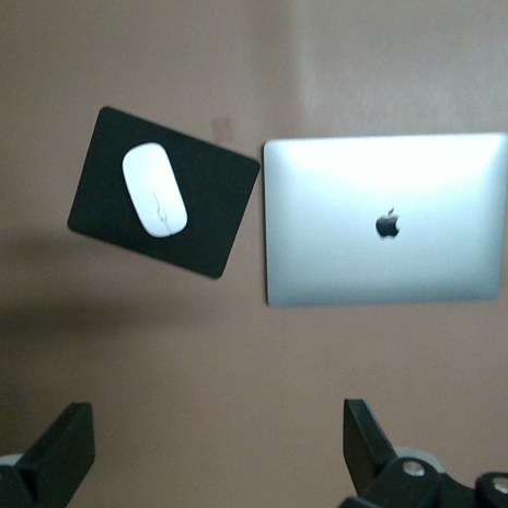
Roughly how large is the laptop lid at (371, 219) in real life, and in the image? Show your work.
Actual span ≈ 30.1 cm
Edges: (265, 223), (503, 216)
Apparent span = √((503 − 265)² + (223 − 216)²) = 238 px
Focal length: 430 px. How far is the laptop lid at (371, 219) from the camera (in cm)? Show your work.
Distance from the camera = focal length × actual span ÷ apparent span = 430 × 30.1 ÷ 238 = 54.4 cm
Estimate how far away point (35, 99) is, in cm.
50.8
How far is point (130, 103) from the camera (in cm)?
51.0
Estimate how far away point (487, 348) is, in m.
0.57
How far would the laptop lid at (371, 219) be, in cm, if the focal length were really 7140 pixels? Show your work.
Distance from the camera = focal length × actual span ÷ apparent span = 7140 × 30.1 ÷ 238 = 903.0 cm
